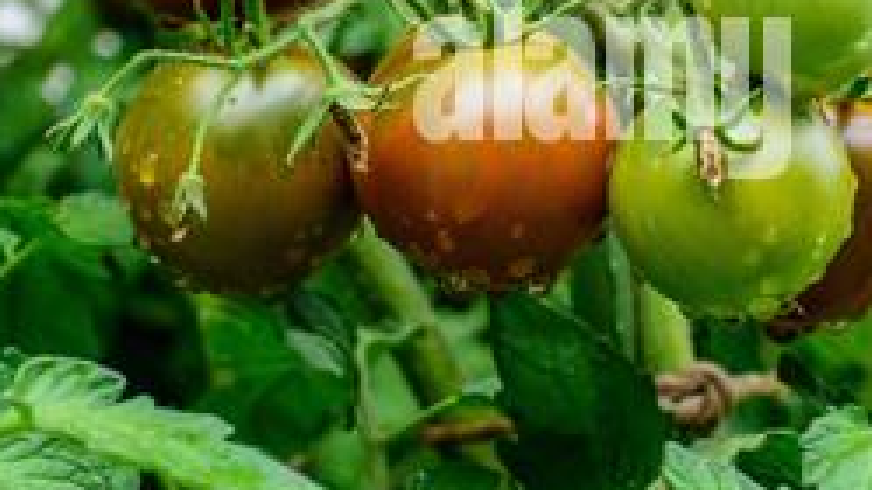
**Question:** Planning a pinch grasp: is the unripe green tomato at <236, 173> narrower than the 40 mm finger gap? (yes/no)
**Answer:** no

**Question:** How much distance separates the camera from the unripe green tomato at <236, 173>?
**Answer:** It's about 743 mm away.

**Question:** Along the viewing direction, how far away is the tomato cluster at <548, 110>?
**Answer:** 725 mm, roughly.

**Question:** For this image, determine the depth of the green leaf at <166, 442>.
**Answer:** That's 672 mm.

